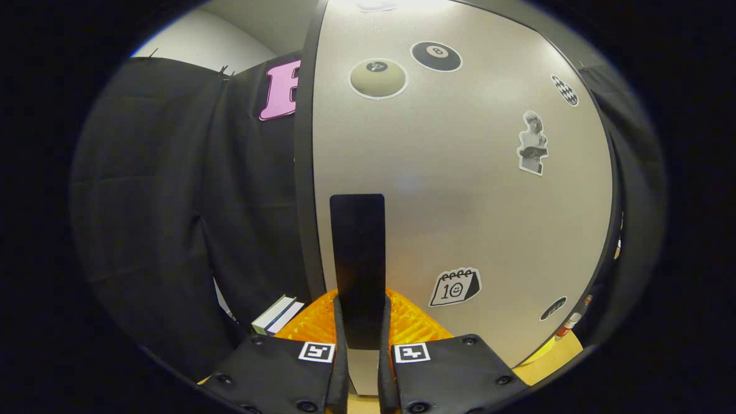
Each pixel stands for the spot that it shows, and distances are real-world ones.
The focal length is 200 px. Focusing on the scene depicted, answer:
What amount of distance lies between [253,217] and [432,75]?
2.338 ft

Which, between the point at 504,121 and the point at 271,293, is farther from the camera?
the point at 271,293

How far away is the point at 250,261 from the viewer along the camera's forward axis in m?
0.67

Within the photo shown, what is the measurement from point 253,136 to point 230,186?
0.24 meters

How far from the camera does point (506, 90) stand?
0.13m

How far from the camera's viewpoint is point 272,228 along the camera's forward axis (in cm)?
64.2

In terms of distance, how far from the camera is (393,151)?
0.459ft

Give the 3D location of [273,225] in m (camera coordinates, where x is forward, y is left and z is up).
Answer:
(0.640, 0.322, -0.071)

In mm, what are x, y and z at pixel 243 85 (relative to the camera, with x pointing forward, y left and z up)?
(635, 568, 635)

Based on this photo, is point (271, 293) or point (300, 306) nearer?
point (300, 306)

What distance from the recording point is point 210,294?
0.61m

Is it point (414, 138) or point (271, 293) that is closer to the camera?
point (414, 138)

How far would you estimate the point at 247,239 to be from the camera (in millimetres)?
660

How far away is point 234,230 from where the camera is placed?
66.5 cm

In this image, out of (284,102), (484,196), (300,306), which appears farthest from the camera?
(284,102)

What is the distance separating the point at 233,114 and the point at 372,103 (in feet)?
2.81

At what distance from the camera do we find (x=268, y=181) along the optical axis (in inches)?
24.87

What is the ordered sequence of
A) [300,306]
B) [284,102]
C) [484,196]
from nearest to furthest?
[484,196] → [300,306] → [284,102]

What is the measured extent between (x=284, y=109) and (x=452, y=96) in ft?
2.17

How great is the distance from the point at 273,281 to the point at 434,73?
31.89 inches

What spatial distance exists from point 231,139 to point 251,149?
0.14 metres

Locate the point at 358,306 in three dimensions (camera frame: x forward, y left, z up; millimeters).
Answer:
(100, 6, -63)

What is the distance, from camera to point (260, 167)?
63.4 centimetres
